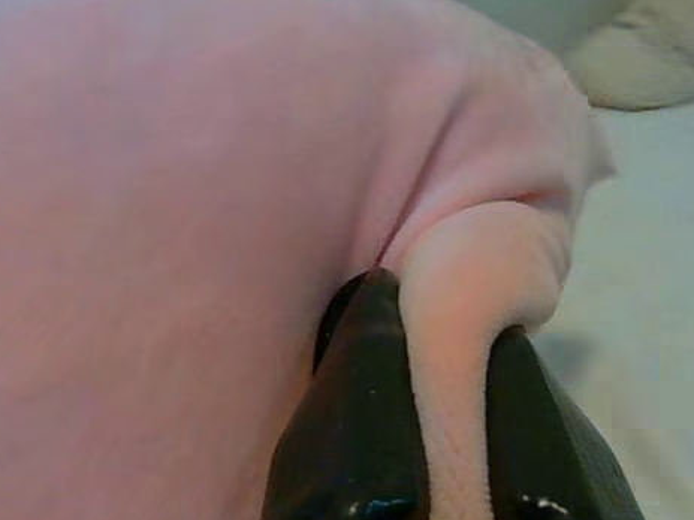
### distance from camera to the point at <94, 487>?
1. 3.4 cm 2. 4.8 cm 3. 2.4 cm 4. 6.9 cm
4. 6.9 cm

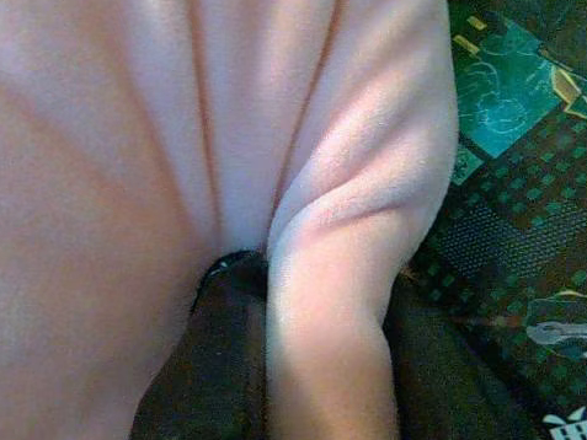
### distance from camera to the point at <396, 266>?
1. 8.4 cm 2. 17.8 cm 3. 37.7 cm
1. 8.4 cm

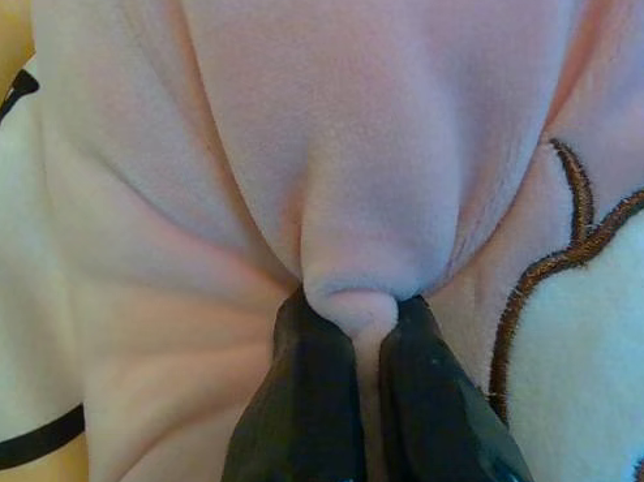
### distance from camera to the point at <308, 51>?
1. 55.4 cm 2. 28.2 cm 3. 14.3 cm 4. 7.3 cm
4. 7.3 cm

